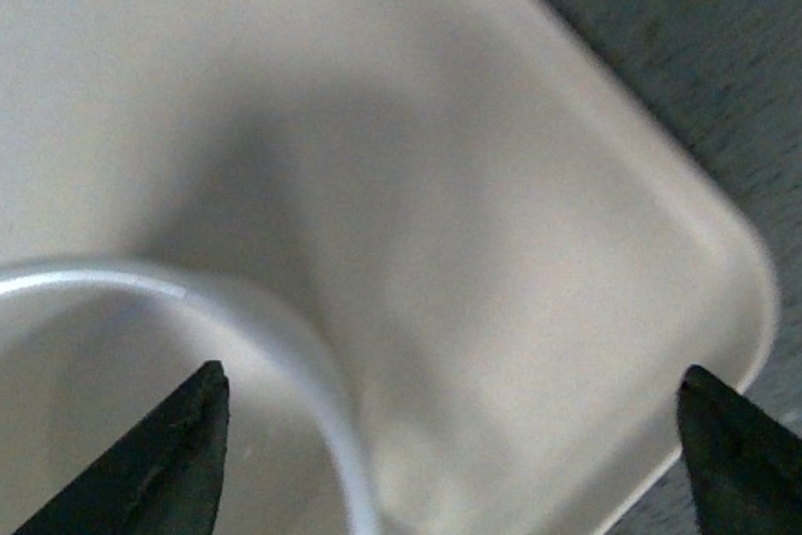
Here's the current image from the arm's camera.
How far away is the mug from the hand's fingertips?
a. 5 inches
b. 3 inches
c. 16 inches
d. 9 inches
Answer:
a
